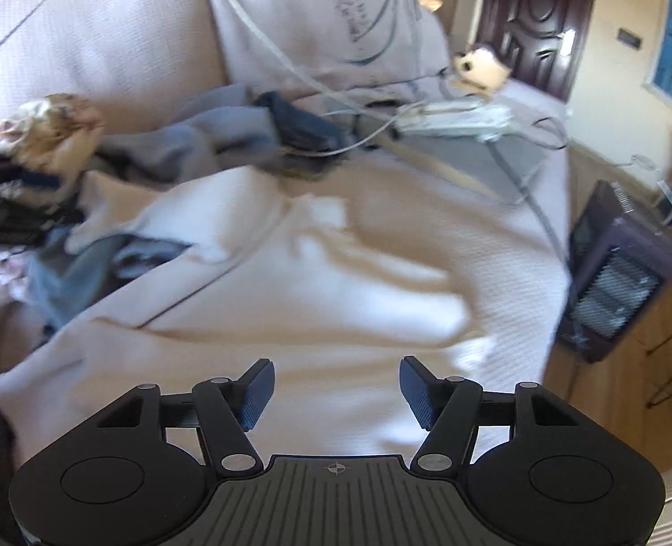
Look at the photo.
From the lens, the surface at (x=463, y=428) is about 65 mm away.
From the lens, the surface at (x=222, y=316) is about 261 mm away.
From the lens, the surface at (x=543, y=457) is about 49 mm away.
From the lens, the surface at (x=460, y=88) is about 1084 mm away.
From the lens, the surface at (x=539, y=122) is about 1000 mm away.
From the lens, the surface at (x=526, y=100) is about 1216 mm away.
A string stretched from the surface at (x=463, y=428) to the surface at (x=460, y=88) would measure 1341 mm.
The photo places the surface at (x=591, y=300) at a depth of 640 mm.
